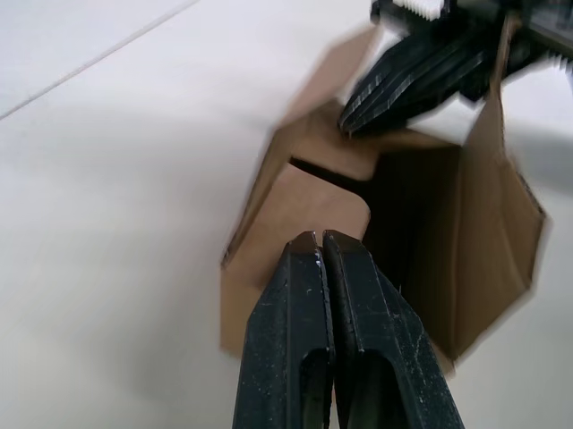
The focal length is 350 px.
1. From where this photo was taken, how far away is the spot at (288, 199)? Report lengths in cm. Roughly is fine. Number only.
11
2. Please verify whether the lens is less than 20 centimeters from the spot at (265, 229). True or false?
true
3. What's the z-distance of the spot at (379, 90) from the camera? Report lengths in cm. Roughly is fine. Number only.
14
